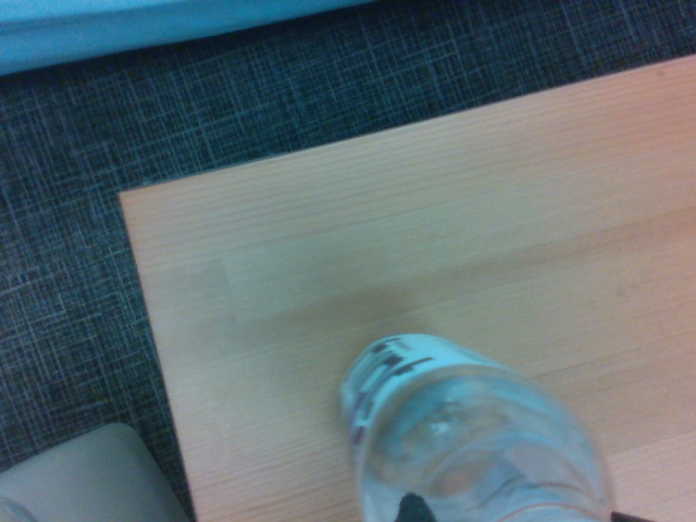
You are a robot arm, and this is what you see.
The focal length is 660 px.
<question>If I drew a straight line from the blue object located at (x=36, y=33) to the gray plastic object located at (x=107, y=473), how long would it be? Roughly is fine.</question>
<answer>16 inches</answer>
